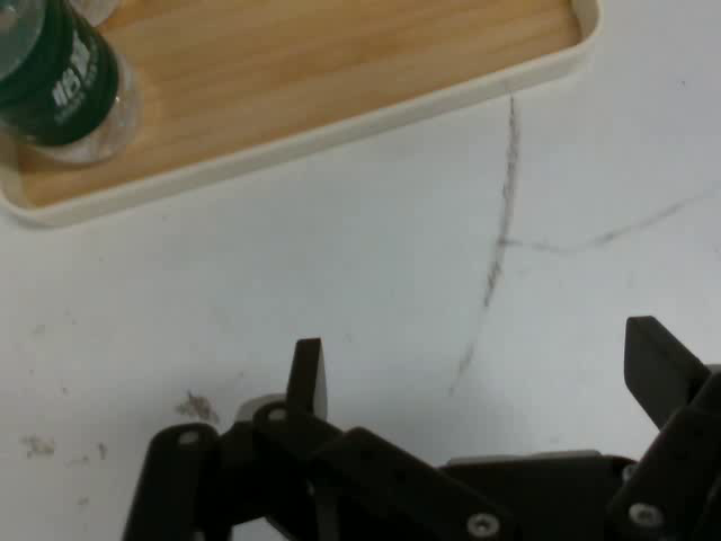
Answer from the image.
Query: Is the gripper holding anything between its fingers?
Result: No, there is nothing between the gripper's fingers.
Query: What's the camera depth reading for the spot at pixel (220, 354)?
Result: 34.4 cm
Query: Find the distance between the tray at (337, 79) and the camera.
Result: 36.7 cm
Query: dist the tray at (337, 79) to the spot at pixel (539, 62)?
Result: 10.5 cm
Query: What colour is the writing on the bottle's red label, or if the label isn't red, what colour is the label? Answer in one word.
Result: Green
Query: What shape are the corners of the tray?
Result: The corners of the tray are rounded.
